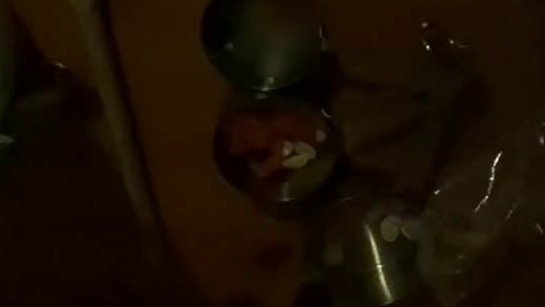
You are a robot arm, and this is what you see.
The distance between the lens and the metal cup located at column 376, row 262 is 0.511 meters.
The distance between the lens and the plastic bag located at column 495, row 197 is 0.473 meters.
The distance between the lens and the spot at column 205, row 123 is 0.484 meters.
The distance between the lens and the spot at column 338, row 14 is 0.442 meters.
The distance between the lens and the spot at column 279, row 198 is 0.487 meters.
